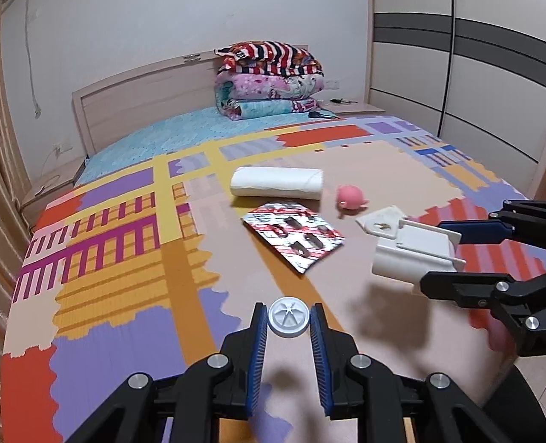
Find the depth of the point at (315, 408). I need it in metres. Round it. I'd estimate 0.13 metres.
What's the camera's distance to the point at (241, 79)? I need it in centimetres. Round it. The point at (241, 79) sits about 137 centimetres away.
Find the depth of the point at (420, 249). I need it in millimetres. Maybe 136 millimetres.
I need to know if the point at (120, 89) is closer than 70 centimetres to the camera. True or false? False
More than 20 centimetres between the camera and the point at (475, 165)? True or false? True
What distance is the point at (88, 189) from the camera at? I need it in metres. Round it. 0.36 metres.
